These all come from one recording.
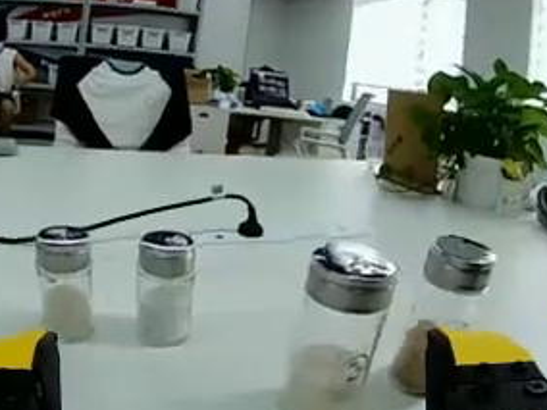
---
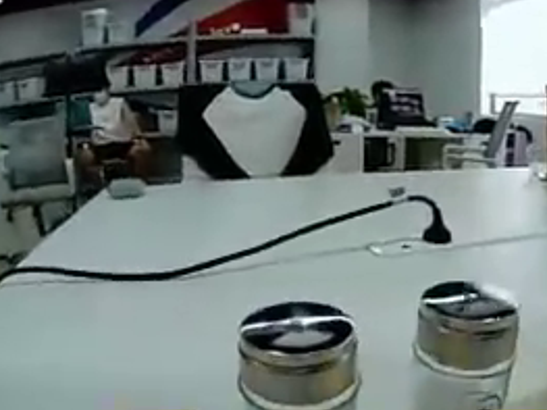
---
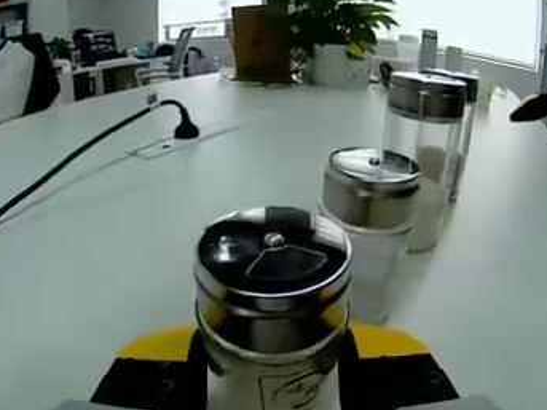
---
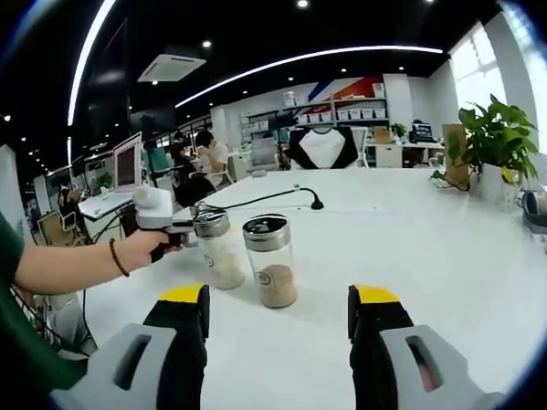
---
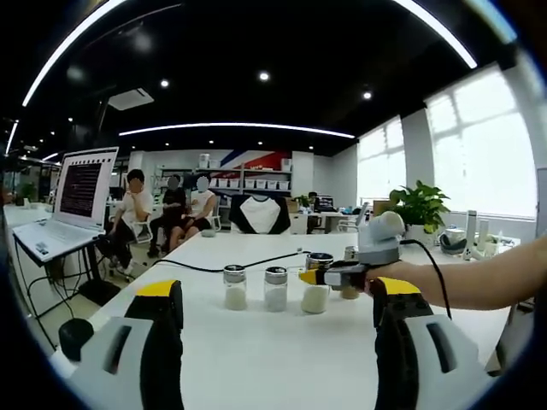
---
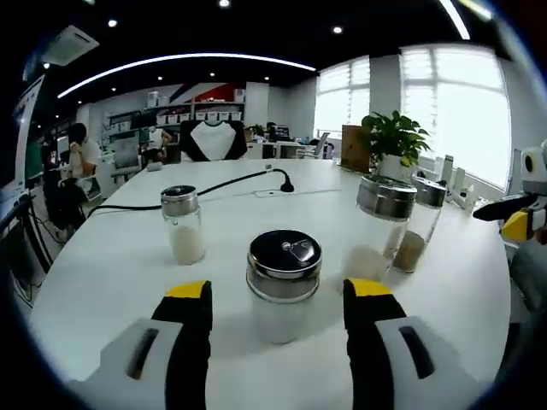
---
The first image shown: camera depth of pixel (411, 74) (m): 3.39
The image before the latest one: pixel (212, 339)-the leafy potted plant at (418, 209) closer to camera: pixel (212, 339)
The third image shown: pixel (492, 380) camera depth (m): 0.13
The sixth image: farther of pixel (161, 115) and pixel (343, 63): pixel (161, 115)
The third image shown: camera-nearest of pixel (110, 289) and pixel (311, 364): pixel (311, 364)
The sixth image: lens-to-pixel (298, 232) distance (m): 0.11
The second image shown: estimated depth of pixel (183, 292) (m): 0.40
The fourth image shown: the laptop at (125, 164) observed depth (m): 0.67
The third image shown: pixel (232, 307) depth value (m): 0.08
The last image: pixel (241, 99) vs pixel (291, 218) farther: pixel (241, 99)
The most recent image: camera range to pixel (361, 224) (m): 0.14
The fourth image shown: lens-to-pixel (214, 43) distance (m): 2.26
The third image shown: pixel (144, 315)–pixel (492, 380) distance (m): 0.19
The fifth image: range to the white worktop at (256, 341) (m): 0.22
